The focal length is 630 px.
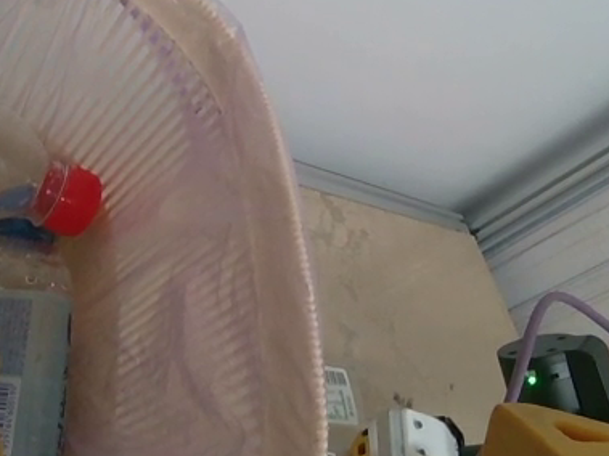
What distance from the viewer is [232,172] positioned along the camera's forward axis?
229 millimetres

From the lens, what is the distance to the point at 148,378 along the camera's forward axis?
22.7 centimetres

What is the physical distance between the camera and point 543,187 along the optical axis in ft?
3.386

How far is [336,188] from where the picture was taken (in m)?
0.838

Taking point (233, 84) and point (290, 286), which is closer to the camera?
point (290, 286)

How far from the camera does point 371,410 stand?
653 millimetres

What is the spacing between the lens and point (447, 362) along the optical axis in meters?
0.791

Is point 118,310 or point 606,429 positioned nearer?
point 606,429

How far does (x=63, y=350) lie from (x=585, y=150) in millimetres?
925

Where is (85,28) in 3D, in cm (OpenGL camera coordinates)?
(-9.1, 8.3, -24.8)

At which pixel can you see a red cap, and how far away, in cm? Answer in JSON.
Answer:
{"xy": [71, 198], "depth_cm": 26.9}

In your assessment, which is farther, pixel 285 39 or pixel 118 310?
pixel 285 39

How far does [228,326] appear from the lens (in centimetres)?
20.5

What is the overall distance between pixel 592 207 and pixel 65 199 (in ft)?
2.912

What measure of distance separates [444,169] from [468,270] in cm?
16.7

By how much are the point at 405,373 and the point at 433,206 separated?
35.8 cm

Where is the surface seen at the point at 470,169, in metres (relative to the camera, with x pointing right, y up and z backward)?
(0.261, 0.095, -1.036)

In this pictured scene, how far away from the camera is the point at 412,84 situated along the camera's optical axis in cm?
81.8
